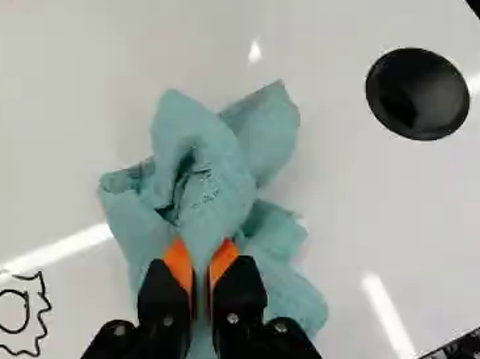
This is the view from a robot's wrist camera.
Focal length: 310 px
What translation vector, in meters, points from the camera to the round black disc? Axes: x right, y down, z forward.
Answer: 0.193, -0.090, 0.274
